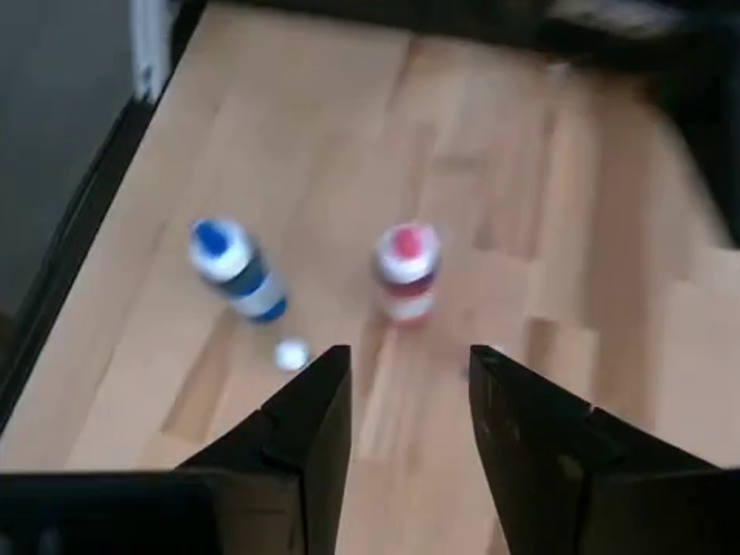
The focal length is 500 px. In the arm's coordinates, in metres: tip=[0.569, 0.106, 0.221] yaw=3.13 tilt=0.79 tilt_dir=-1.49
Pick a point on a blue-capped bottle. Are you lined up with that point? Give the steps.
Blue-capped bottle: pixel (224, 248)
Where the gripper would land if it went straight down: (416, 453)
Gap right in the image ~ -0.092 m
Gap up in the image ~ 0.088 m
Image right, in the arm's axes = (cos(yaw), sin(yaw)) = (cos(3.13), sin(3.13)) = (-1.000, 0.012)
Image up, in the arm's axes = (-sin(yaw), cos(yaw)) = (-0.012, -1.000)
Move = gap right * image right + gap up * image up = -0.092 * (-1.000, 0.012) + 0.088 * (-0.012, -1.000) = (0.091, -0.089) m
New position = tip + move = (0.569, 0.106) + (0.091, -0.089) = (0.660, 0.017) m
Length of the move = sqrt(0.091**2 + (-0.089)**2) = 0.127 m
Lined up (within 0.02 m)? 0.127 >= 0.02, so no
